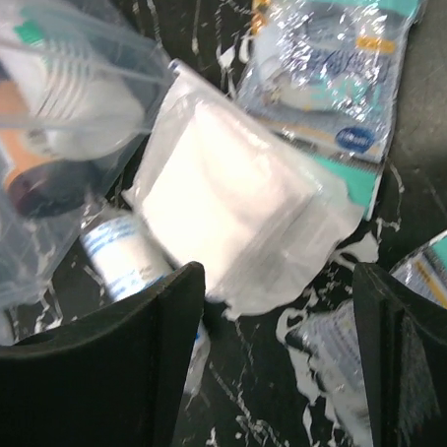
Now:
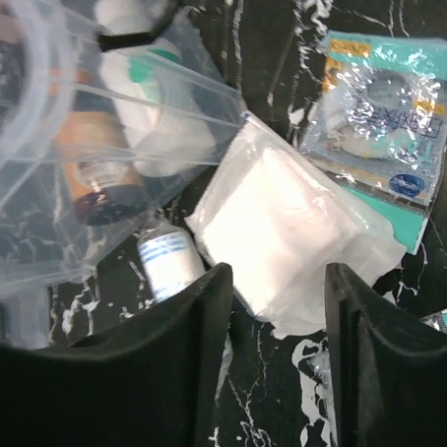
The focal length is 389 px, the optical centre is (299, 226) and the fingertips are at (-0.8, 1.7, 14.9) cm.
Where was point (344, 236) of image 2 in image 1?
[295, 200]
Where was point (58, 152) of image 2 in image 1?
out of view
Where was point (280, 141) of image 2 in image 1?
[213, 93]
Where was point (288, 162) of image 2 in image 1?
[224, 117]
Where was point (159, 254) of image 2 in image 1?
[106, 243]
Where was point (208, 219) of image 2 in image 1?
[145, 190]
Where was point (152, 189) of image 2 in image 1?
[87, 176]
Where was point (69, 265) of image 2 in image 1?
[20, 283]
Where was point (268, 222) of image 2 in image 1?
[209, 188]
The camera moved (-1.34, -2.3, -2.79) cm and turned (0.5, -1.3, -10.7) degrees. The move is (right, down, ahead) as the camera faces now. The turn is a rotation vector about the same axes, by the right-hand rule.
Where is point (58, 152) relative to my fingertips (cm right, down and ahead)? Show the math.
Same point in image 1: out of view, so can't triangulate
Depth ≈ 14.1 cm
Right of the camera = (x − centre x) × depth ÷ focal length = (58 − 299) × 14.1 ÷ 389 = -8.7 cm
Down from the camera = (y − centre y) × depth ÷ focal length = (152 − 226) × 14.1 ÷ 389 = -2.7 cm
Offset = (right, down, depth) − fingertips = (-8.7, -2.7, 14.1) − (-0.8, 1.7, 14.9) = (-7.9, -4.4, -0.8) cm
If I closed now, would that point be between the fingertips? no
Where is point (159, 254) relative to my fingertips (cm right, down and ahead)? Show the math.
Same point in image 1: (106, 243)
Lens distortion: small
Corrected for the turn = (106, 243) rotated by (-0.5, 1.3, 10.7) degrees = (117, 211)
Parallax in y = 211 − 254 = -43 px
Pixels from centre = 211 − 226 = -15 px
Depth = (focal length × move down − pixels from centre × move ahead) ÷ parallax = (389 × (-2.3) − (-15) × (-2.79)) ÷ (-43) = (-894.7 − 41.85) ÷ (-43) = -936.55 ÷ (-43) = 21.8 cm
Right of the camera = (x − centre x) × depth ÷ focal length = (159 − 299) × 21.8 ÷ 389 = -7.8 cm
Down from the camera = (y − centre y) × depth ÷ focal length = (254 − 226) × 21.8 ÷ 389 = 1.6 cm
Offset = (right, down, depth) − fingertips = (-7.8, 1.6, 21.8) − (-0.8, 1.7, 14.9) = (-7.0, -0.1, 6.9) cm
If I closed now, would that point be between the fingertips? no
